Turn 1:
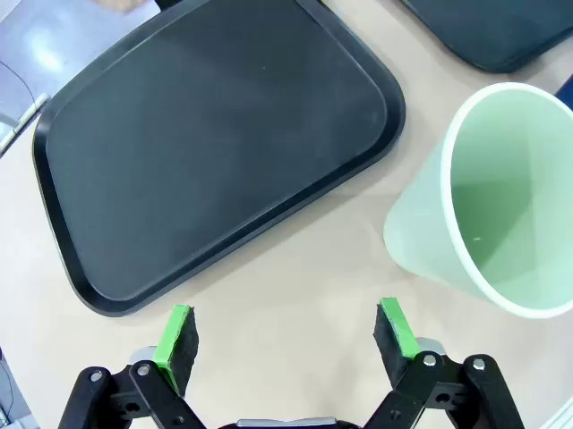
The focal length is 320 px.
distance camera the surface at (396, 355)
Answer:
roughly 10.4 cm
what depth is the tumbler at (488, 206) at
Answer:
roughly 19.1 cm
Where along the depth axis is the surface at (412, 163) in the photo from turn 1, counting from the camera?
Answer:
roughly 25.1 cm
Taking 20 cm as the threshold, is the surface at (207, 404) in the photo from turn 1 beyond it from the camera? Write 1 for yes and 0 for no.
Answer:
1
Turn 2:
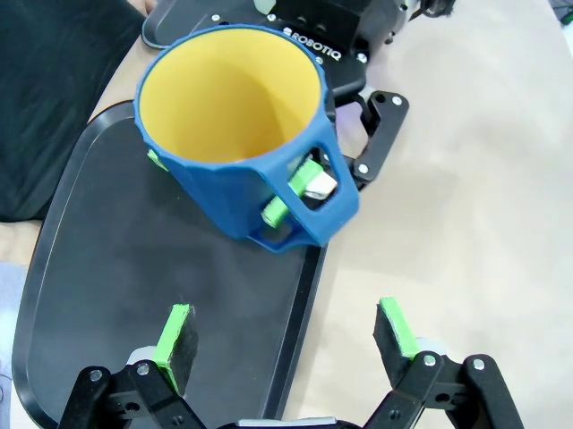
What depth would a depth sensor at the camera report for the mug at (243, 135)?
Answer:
roughly 16.9 cm
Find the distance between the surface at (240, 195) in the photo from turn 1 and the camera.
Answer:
roughly 25.8 cm
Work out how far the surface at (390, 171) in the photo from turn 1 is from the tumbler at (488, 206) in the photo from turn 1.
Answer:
roughly 8.6 cm
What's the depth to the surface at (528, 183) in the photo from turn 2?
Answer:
roughly 25.0 cm
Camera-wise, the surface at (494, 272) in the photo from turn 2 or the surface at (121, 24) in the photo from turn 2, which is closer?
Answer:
the surface at (494, 272) in the photo from turn 2
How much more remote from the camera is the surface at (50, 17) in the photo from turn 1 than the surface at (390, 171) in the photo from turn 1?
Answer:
roughly 115.7 cm
